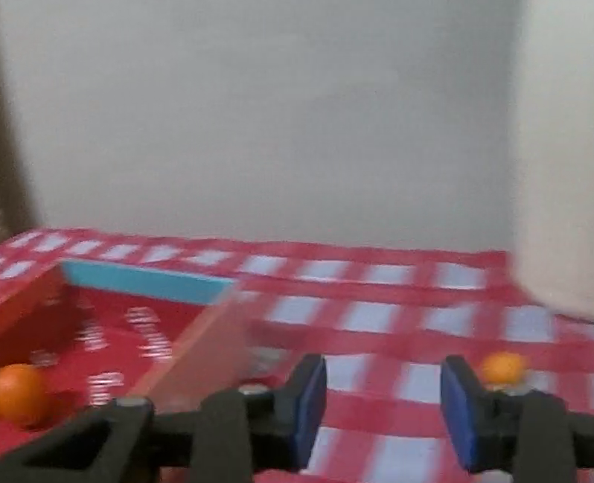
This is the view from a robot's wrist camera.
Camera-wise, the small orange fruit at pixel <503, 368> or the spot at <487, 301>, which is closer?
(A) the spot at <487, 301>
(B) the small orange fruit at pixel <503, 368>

(B)

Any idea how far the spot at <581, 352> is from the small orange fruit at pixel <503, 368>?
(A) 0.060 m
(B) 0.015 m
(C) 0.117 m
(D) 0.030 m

(A)

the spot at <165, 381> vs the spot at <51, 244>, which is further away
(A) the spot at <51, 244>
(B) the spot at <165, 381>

(A)

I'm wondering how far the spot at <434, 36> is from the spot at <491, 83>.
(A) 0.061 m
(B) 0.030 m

(A)

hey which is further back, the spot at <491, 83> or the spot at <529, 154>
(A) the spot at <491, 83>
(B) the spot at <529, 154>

(A)

